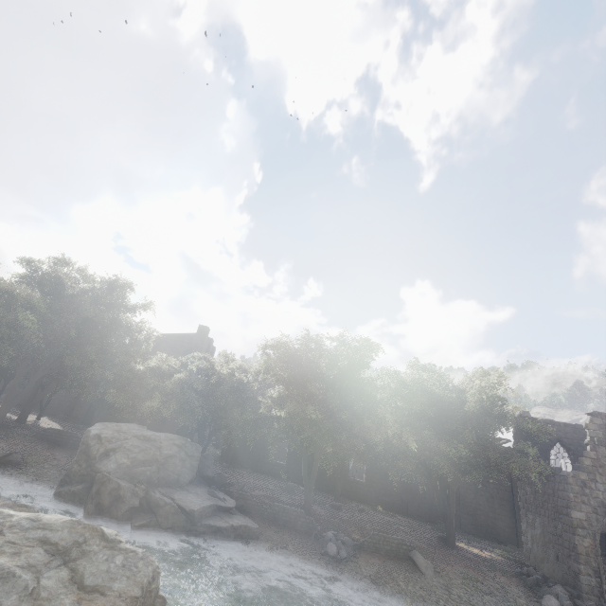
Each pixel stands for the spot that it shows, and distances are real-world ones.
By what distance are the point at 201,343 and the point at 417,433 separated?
26525 mm

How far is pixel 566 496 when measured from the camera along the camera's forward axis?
17672 millimetres

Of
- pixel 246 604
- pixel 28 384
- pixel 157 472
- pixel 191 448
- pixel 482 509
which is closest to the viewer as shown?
pixel 246 604

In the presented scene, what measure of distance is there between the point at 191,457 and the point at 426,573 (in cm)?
1413

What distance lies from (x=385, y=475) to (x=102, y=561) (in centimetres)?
2964

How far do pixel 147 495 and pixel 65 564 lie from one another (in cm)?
814

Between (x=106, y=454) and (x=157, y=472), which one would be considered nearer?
(x=106, y=454)

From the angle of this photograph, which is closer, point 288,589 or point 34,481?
point 288,589

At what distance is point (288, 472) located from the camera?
3178 centimetres

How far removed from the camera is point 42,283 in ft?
69.6

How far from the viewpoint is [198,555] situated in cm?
1311

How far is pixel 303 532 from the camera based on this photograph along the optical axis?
1688 centimetres

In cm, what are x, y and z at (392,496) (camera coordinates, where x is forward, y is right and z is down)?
(2991, 883, 1911)

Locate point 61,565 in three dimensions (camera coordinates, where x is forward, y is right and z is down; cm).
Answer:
(655, -523, 568)

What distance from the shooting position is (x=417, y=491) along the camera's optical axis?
97.9 feet

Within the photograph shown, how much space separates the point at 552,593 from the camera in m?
16.1

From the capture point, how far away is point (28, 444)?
18.2 meters

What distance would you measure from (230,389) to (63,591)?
17323 mm

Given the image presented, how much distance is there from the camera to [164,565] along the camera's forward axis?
12.0 metres

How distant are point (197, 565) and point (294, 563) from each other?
179 inches

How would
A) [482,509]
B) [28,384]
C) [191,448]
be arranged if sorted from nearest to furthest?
[191,448]
[28,384]
[482,509]

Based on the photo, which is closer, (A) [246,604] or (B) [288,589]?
(A) [246,604]

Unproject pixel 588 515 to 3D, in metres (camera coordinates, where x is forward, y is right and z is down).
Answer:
(17.05, 16.06, 11.96)
